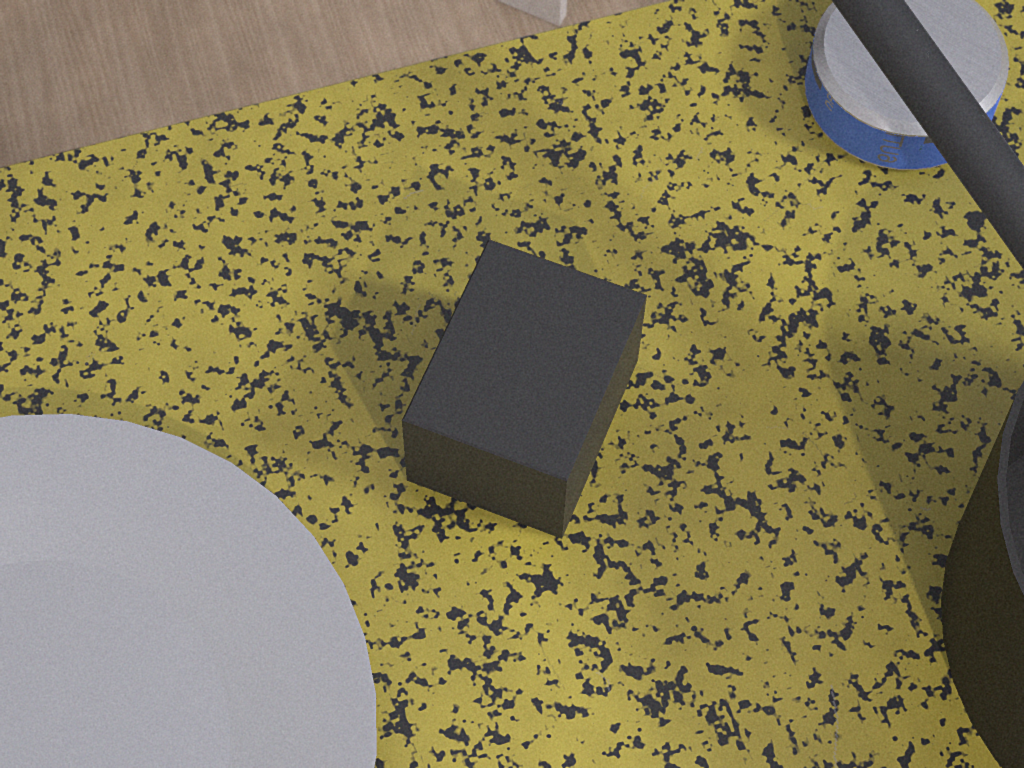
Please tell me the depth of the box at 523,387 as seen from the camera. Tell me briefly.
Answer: 0.791 metres, roughly.
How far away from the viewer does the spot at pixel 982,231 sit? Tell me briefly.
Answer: That's 0.892 metres.
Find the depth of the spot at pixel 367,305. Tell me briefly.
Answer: It's 0.872 metres away.
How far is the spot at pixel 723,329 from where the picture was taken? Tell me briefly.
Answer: Roughly 0.869 metres from the viewpoint.
